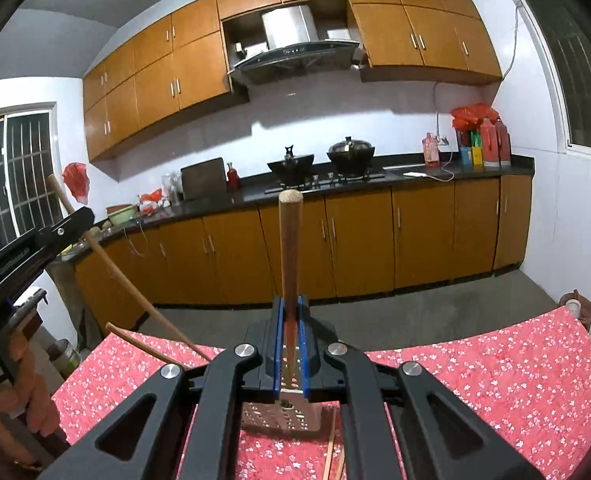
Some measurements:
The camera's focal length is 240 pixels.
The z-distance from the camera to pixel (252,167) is 1.81 m.
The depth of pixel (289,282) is 0.09 m.
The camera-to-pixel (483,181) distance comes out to 1.09 m.
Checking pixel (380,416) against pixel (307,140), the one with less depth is pixel (380,416).
